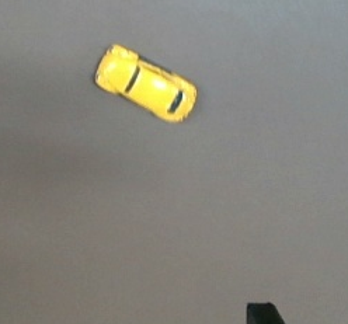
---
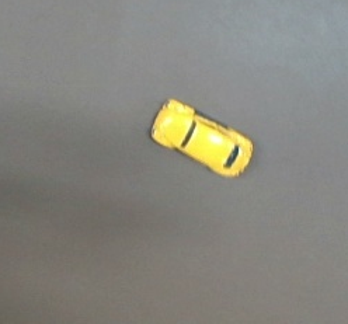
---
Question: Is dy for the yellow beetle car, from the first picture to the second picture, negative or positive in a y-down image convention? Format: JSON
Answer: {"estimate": "positive"}

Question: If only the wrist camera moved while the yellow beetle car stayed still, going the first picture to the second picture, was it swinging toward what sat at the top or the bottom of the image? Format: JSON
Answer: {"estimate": "the top"}

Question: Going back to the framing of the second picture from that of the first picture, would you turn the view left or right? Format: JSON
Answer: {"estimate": "left"}

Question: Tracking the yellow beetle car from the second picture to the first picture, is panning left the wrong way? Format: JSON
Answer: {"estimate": "no"}

